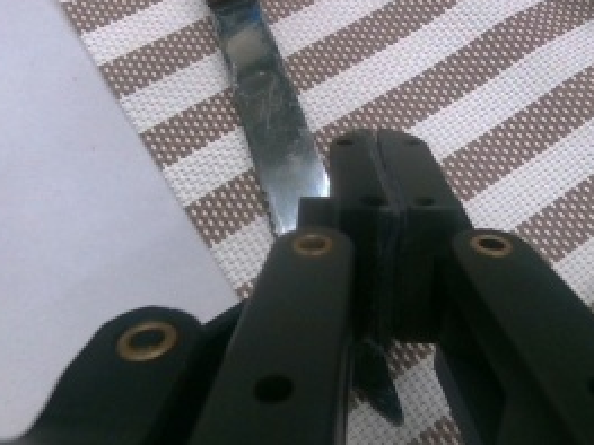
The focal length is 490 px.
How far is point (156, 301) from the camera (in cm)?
10.5
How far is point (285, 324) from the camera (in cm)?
6.3
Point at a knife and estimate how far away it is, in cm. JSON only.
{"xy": [290, 168], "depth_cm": 10.9}
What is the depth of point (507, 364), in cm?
6.1
